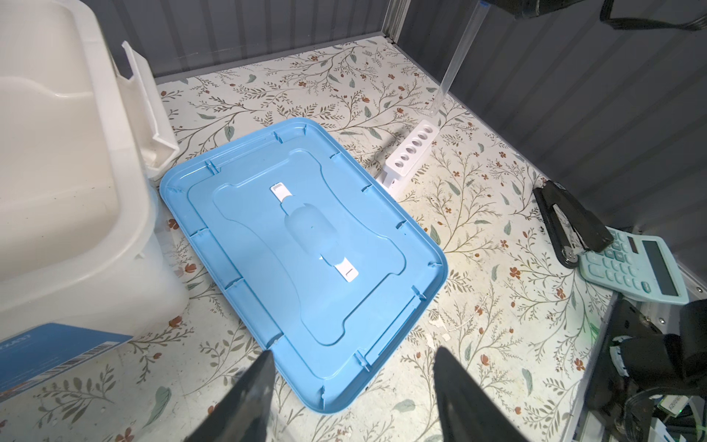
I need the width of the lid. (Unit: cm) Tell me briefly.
It measures about 33.9 centimeters.
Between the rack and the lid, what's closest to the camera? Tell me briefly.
I'd say the lid.
